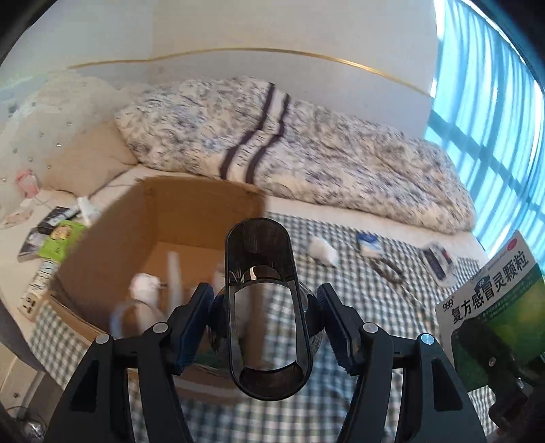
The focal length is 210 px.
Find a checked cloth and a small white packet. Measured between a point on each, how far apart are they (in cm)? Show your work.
Checked cloth: at (340, 272), depth: about 37.6 cm
Small white packet: at (322, 249), depth: about 37.5 cm
Difference in the image plane: about 5.7 cm
Depth difference = 37.6 - 37.5 = 0.1 cm
Distance = sqrt(difference in the image plane^2 + depth difference^2) = sqrt(5.7^2 + 0.1^2) = 5.7 cm
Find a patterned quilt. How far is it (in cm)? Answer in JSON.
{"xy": [307, 149], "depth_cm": 74.8}
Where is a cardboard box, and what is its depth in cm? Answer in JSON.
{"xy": [191, 218], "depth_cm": 34.5}
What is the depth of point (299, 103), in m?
0.840
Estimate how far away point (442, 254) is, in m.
0.367
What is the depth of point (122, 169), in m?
0.631
